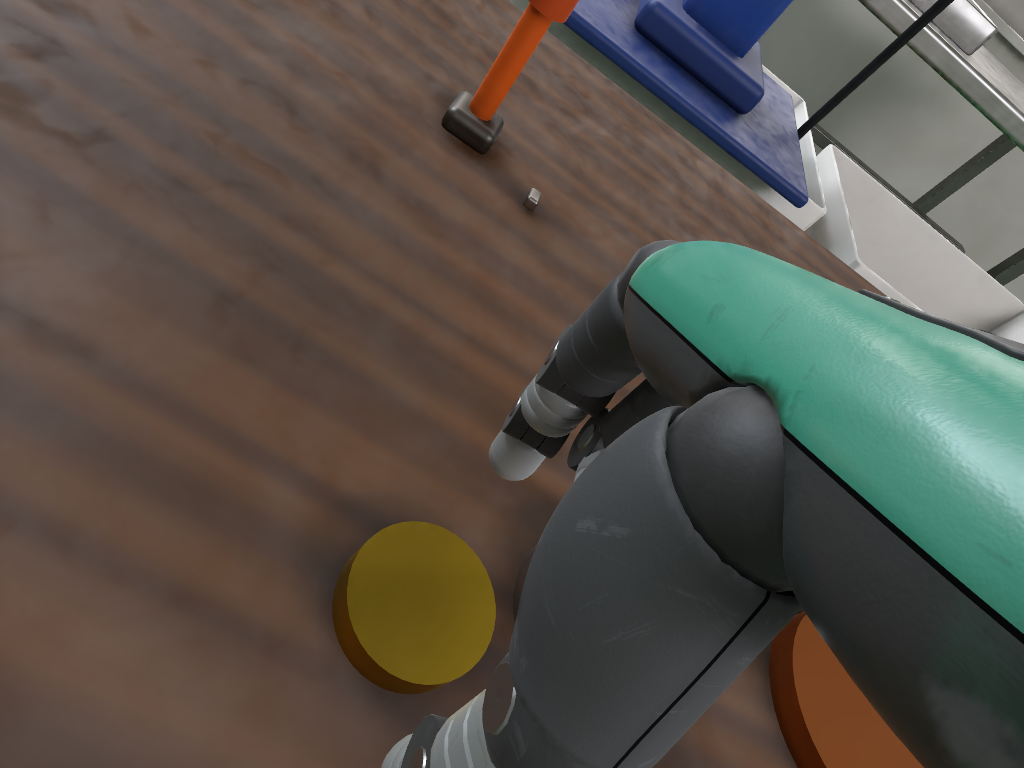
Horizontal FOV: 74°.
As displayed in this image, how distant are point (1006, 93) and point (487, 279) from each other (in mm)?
2053

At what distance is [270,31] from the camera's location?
386 millimetres

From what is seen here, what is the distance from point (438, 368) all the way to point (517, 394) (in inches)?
1.69

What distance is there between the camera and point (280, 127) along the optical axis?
347mm

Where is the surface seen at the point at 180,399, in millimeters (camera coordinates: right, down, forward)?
(-117, 5, 242)

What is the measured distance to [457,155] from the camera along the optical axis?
419mm

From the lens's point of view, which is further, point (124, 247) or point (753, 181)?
point (753, 181)

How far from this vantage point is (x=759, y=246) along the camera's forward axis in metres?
0.59

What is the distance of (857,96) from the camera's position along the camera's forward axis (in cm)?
306.1

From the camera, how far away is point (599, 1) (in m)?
0.97

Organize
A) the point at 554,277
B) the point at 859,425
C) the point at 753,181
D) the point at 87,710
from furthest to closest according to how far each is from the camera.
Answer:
the point at 753,181, the point at 554,277, the point at 87,710, the point at 859,425

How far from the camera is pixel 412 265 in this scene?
344 mm

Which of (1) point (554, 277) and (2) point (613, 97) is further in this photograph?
(2) point (613, 97)

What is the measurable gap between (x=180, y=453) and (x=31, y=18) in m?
0.22

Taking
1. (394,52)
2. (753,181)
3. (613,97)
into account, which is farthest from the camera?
(753,181)

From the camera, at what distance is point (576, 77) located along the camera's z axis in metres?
0.58

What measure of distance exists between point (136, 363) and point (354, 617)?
0.386ft

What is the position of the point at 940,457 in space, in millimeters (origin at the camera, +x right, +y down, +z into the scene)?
(45, 8, 71)

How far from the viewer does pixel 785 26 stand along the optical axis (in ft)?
9.64

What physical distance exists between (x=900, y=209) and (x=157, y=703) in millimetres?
1537

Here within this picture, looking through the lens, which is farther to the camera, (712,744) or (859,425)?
(712,744)

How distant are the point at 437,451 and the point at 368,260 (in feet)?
0.34

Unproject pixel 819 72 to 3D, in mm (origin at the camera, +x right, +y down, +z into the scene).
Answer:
(1363, -1381, 3030)
